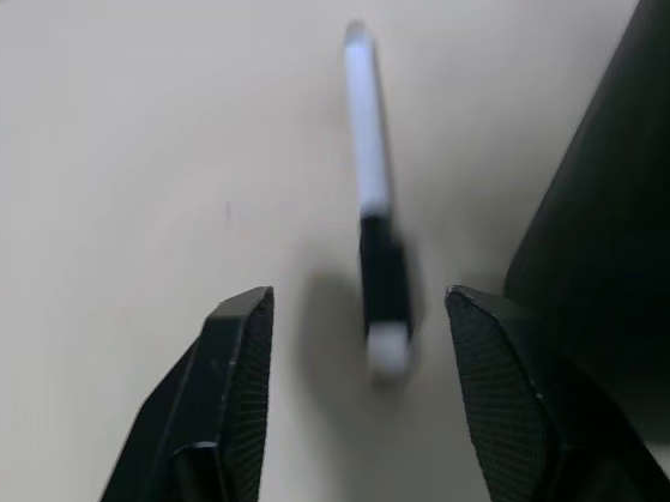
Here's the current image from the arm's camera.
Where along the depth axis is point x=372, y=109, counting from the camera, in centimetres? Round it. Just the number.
14
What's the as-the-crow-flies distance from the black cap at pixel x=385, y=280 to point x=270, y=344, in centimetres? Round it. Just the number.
4
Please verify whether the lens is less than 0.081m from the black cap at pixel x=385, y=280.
no
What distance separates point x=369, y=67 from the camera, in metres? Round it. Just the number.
0.15
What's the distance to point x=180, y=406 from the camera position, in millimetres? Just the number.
63
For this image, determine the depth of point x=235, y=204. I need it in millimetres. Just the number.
140
